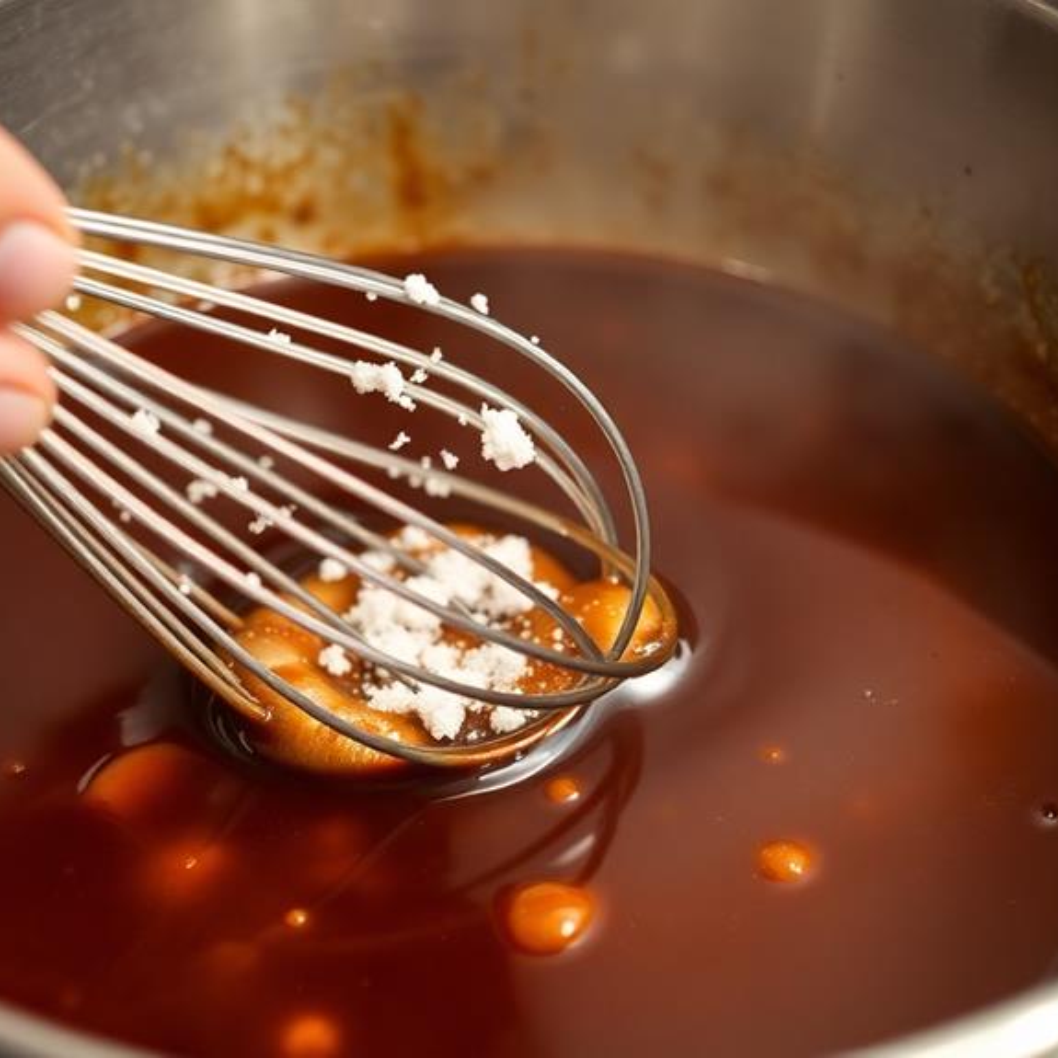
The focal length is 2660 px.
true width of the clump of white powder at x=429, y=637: 0.020 m
